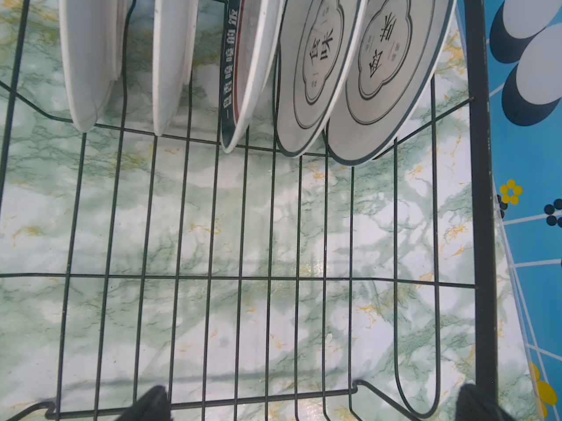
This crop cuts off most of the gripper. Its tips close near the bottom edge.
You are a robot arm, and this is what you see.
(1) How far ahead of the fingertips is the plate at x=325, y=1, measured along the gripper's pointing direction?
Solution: 21.2 centimetres
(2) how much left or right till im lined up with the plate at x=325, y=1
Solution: right: 1.2 centimetres
